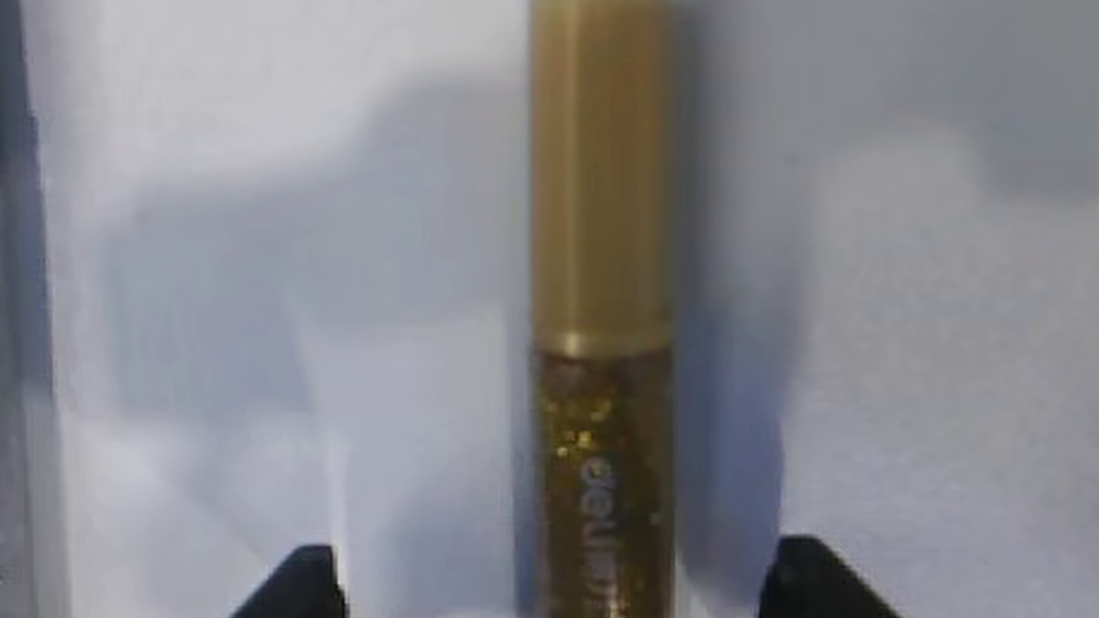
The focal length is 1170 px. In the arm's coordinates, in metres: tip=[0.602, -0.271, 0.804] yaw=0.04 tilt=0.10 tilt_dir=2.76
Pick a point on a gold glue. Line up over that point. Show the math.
Gold glue: pixel (602, 473)
Spot straight below the gripper: (546, 574)
Error right in the picture ≈ 0.006 m
Error up in the picture ≈ 0.015 m
Picture right, in the arm's axes = (cos(yaw), sin(yaw)) = (cos(0.04), sin(0.04)) = (0.999, 0.040)
Picture up, in the arm's axes = (-sin(yaw), cos(yaw)) = (-0.040, 0.999)
Move = error right × picture right + error up × picture up = 0.006 × (0.999, 0.040) + 0.015 × (-0.040, 0.999) = (0.005, 0.015) m
Target = tip + move = (0.602, -0.271) + (0.005, 0.015) = (0.607, -0.256) m
Length of the move = √(0.005² + 0.015²) = 0.016 m
Lined up to begin with (within 0.02 m)? 0.016 < 0.02, so yes
